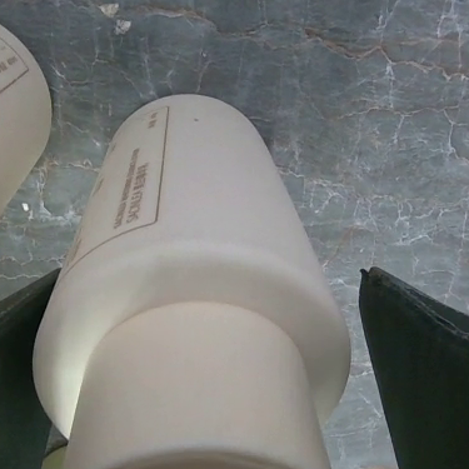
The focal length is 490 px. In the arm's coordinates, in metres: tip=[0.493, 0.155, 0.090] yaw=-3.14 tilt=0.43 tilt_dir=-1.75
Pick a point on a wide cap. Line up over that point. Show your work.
Wide cap: pixel (196, 397)
Going straight down, the gripper lands at: (204, 191)
Gap right in the image ≈ -0.009 m
Gap up in the image ≈ 0.025 m (measured in the arm's xy plane; from this camera angle, the point appears below the landing spot)
Image right, in the arm's axes = (cos(yaw), sin(yaw)) = (cos(-3.14), sin(-3.14)) = (-1.000, -0.002)
Image up, in the arm's axes = (-sin(yaw), cos(yaw)) = (0.002, -1.000)
Move = gap right × image right + gap up × image up = -0.009 × (-1.000, -0.002) + 0.025 × (0.002, -1.000) = (0.009, -0.025) m
Target = tip + move = (0.493, 0.155) + (0.009, -0.025) = (0.502, 0.130) m
Distance to move = √(0.009² + (-0.025)²) = 0.027 m
Already lined up (within 0.02 m)? 0.027 ≥ 0.02, so no
